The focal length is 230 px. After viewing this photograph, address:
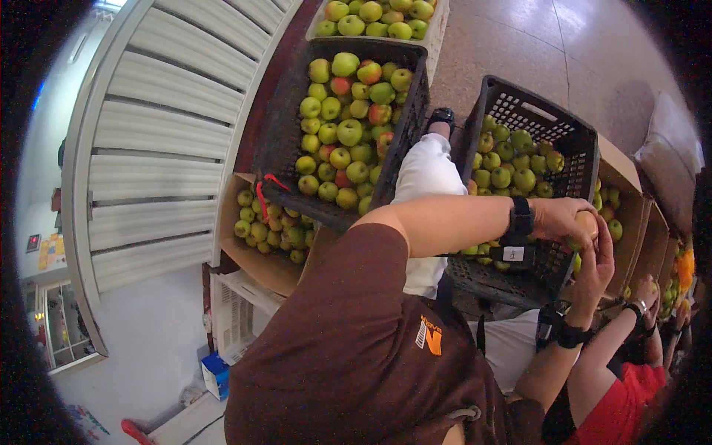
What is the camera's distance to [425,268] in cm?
36.5

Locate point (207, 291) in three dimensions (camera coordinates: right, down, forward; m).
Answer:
(-0.705, 0.291, 0.821)

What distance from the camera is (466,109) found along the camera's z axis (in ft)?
2.192

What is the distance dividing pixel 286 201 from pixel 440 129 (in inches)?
21.97

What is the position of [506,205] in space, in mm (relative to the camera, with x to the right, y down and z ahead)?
(179, -27, 246)

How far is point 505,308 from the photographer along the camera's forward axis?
0.434 metres

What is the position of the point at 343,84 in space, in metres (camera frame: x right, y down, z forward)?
(-0.058, -0.399, 0.552)

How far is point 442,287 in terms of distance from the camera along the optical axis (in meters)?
0.415

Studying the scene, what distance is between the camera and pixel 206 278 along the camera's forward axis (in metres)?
0.809

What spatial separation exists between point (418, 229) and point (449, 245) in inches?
1.79

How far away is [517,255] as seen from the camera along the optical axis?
0.844 feet

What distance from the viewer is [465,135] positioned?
669 mm

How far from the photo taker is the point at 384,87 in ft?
1.675

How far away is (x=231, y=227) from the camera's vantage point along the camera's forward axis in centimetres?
77.2
